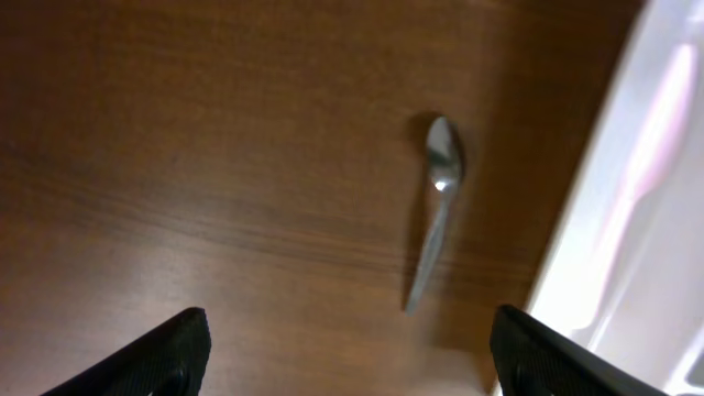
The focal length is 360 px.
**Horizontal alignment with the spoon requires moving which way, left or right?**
right

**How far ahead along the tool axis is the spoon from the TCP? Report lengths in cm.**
12.9

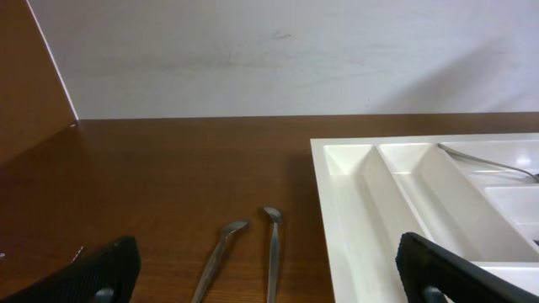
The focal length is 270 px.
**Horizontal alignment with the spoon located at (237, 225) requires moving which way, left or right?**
left

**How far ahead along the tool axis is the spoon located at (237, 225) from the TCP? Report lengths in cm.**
19.2

